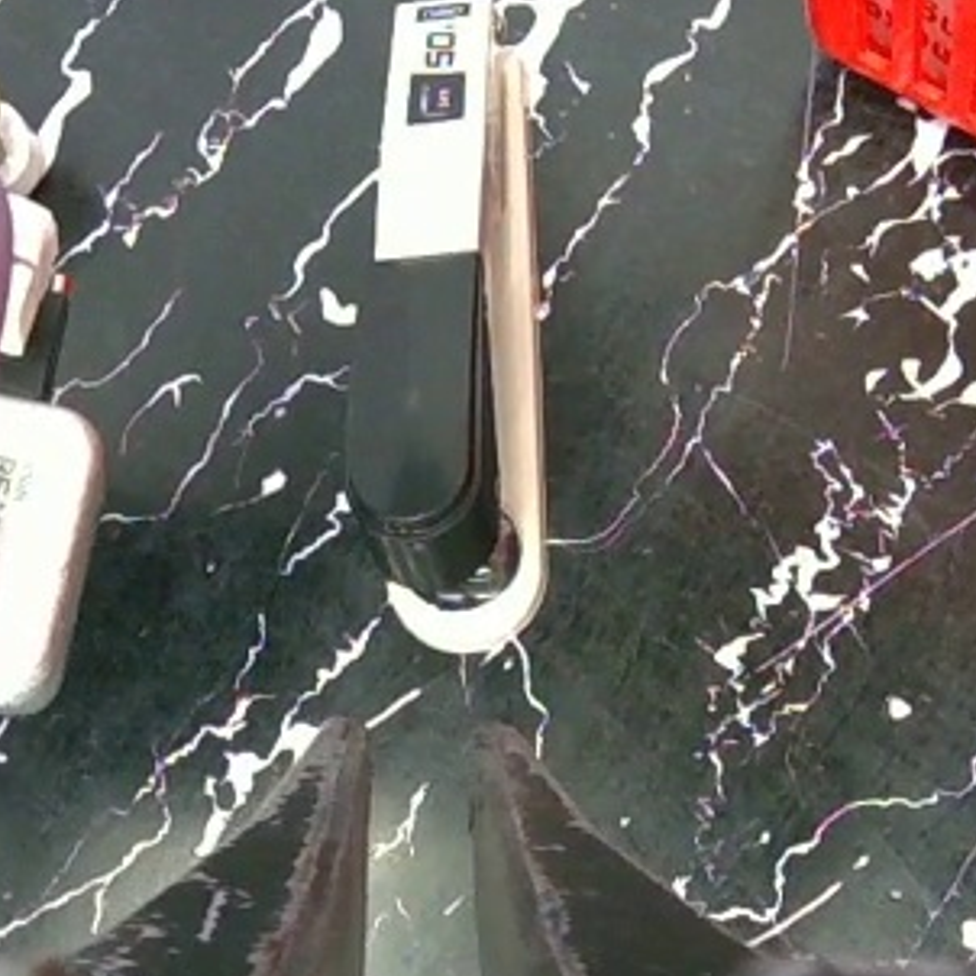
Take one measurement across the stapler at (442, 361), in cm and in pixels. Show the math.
Real size ≈ 15.1 cm
Edges: (431, 2), (451, 652)
Size in the image = √((451 − 431)² + (652 − 2)²) = 650 px
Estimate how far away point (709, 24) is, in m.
0.32
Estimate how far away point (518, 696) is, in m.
0.29
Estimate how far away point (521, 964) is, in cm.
8.4
